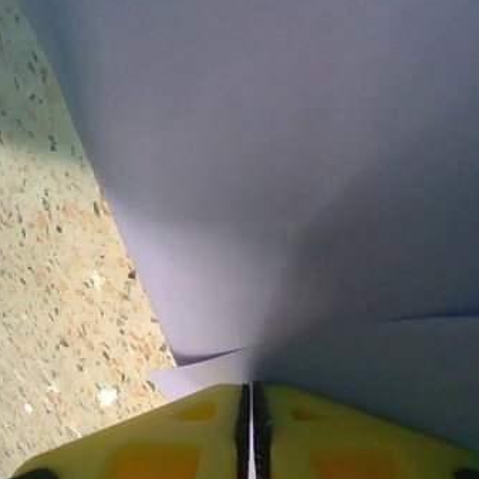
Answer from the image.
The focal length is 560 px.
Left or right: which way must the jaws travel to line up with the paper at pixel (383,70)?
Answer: Right.
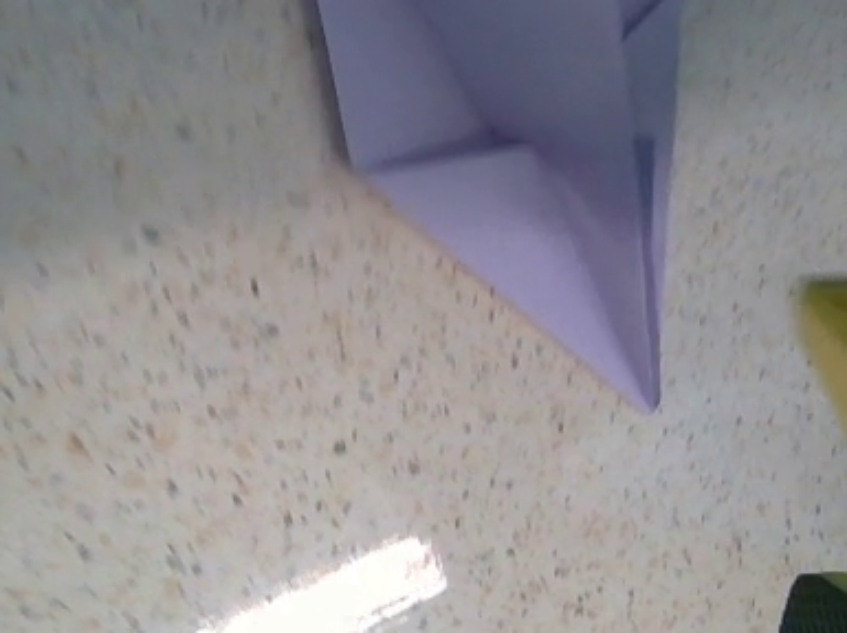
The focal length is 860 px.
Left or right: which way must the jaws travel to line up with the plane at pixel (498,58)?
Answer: Right.
